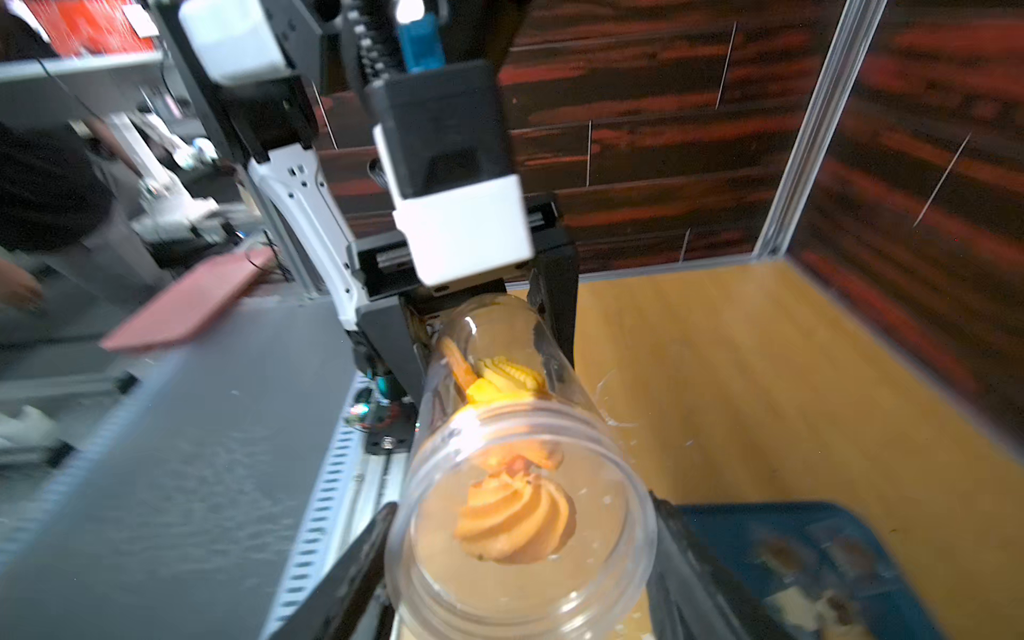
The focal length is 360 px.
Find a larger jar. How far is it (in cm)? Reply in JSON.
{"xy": [524, 534], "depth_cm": 8.8}
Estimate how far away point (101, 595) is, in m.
0.380
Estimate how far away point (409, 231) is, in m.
0.079
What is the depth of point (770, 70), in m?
0.600
